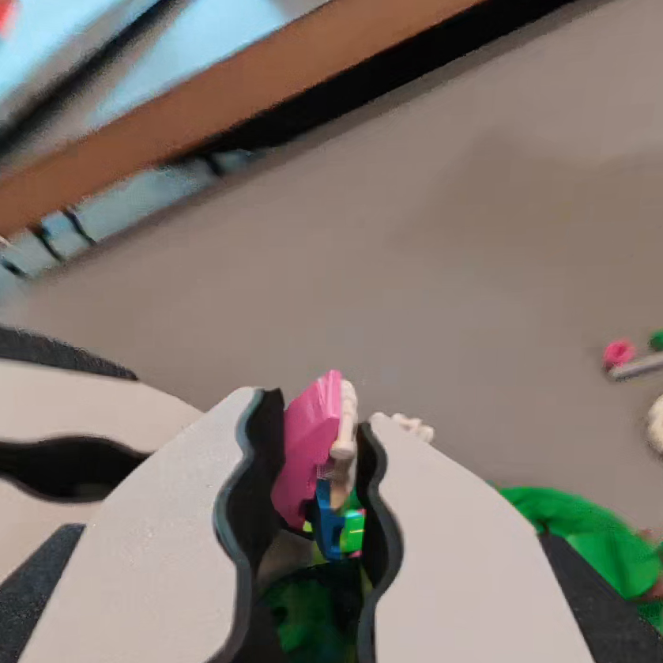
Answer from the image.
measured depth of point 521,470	182 mm
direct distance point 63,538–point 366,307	185 mm
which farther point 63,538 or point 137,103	point 137,103
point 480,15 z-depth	390 mm
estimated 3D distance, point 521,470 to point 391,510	100 mm
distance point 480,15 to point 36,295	288 mm
